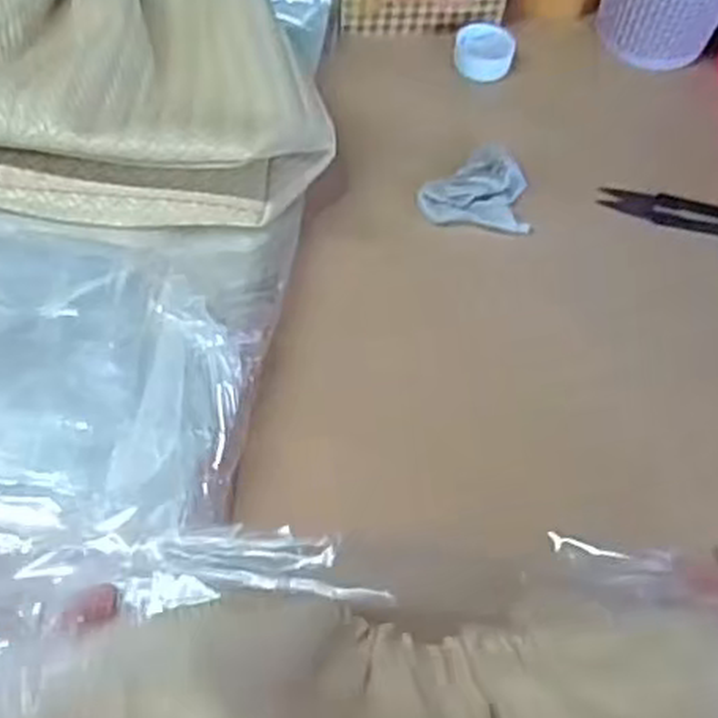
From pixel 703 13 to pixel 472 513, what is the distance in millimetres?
430

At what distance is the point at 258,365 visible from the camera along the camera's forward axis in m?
0.489

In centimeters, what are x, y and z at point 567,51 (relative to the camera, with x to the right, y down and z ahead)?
(15.4, -22.6, 72.2)

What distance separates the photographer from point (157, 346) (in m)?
0.485

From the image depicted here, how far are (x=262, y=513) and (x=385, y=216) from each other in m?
0.225

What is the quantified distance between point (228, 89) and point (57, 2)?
0.150 meters

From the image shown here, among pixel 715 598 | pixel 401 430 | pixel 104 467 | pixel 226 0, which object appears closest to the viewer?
pixel 715 598

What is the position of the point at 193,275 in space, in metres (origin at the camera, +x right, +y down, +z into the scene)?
(-0.095, -0.044, 0.507)

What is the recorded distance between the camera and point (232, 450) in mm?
456

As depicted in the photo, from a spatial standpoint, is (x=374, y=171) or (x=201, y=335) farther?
(x=374, y=171)

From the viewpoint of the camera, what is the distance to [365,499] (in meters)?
0.468

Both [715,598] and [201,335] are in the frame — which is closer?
[715,598]

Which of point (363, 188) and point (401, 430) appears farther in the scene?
point (363, 188)

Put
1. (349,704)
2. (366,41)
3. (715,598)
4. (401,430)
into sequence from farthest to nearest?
(366,41)
(401,430)
(715,598)
(349,704)

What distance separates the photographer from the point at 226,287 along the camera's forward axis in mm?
506

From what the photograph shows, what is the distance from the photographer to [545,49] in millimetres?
722

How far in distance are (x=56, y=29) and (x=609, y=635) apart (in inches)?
19.46

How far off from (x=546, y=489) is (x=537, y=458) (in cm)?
2.2

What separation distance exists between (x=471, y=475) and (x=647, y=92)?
0.378 m

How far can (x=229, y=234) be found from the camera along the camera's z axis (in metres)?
0.541

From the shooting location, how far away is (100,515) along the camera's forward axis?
1.420 ft

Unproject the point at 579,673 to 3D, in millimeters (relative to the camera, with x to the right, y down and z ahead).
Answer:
(92, 133, 364)

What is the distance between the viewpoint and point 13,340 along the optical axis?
494 mm
